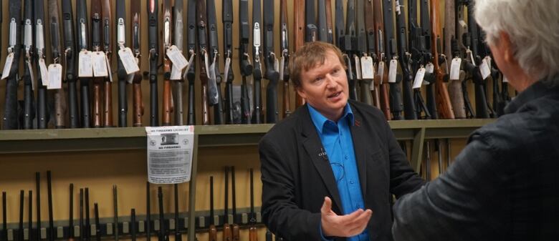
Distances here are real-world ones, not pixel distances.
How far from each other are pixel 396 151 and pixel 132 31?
185cm

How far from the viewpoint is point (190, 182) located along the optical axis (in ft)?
10.4

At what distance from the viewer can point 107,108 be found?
111 inches

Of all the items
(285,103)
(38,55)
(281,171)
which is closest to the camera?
(281,171)

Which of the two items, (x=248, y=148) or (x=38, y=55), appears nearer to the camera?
(x=38, y=55)

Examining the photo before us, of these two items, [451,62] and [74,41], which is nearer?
[74,41]

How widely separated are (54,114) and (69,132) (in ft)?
0.64

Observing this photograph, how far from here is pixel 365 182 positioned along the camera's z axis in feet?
5.69

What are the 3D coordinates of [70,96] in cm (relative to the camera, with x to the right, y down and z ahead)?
(-120, -14, 276)

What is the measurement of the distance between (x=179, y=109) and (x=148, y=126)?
0.22m

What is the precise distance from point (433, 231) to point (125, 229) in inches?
103

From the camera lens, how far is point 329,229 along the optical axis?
1451mm

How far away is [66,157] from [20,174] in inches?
10.9

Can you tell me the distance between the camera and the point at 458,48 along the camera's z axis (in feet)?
11.6

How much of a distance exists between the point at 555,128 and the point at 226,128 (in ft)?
7.39

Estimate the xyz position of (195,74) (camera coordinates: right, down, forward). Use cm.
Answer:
(-54, -29, 306)

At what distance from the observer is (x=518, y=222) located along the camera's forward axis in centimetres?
78

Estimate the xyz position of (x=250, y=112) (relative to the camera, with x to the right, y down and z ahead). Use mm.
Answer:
(-183, -50, 3016)

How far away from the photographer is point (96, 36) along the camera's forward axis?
9.28 feet

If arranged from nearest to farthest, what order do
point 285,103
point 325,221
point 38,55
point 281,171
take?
point 325,221
point 281,171
point 38,55
point 285,103

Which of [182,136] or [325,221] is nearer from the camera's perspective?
[325,221]

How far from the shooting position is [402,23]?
11.6ft

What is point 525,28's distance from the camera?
80cm
